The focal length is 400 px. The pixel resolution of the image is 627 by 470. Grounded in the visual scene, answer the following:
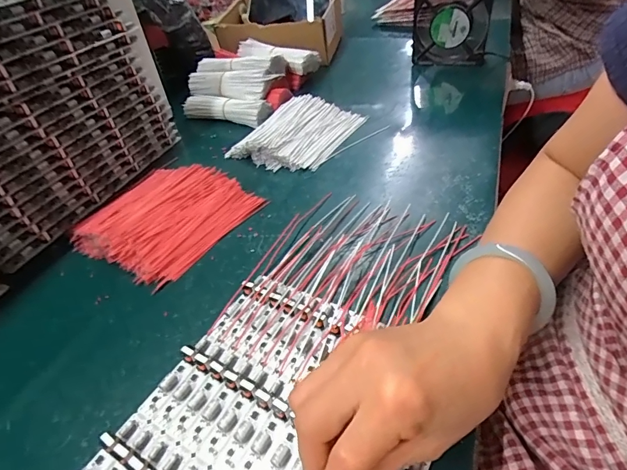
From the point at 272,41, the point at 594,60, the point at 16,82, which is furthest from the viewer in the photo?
the point at 594,60

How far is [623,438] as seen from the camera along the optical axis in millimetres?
257

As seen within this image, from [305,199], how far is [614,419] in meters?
0.332

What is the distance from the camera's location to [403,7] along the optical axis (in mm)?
873

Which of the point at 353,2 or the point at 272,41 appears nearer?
the point at 272,41

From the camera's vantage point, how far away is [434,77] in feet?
2.302

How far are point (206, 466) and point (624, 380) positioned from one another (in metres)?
0.275

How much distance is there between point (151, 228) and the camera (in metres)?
0.410

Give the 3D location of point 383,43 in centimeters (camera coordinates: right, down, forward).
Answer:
(14.7, -40.1, 83.1)

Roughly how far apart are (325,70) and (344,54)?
0.282 feet

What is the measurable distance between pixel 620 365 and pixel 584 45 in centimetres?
104.2

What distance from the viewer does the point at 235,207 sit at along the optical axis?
1.479 feet

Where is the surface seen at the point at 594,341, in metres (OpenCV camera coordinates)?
(0.199, 0.075, 0.281)

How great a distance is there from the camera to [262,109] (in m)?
0.607

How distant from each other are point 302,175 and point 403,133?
0.162m

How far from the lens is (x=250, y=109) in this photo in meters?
0.601

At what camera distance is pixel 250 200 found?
0.462 metres

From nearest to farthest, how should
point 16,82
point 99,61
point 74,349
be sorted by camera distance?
point 74,349
point 16,82
point 99,61

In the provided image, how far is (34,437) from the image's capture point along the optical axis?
28.1cm

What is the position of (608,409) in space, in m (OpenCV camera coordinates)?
(0.199, 0.118, 0.268)

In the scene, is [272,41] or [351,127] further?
[272,41]

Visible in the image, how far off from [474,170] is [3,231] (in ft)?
1.663
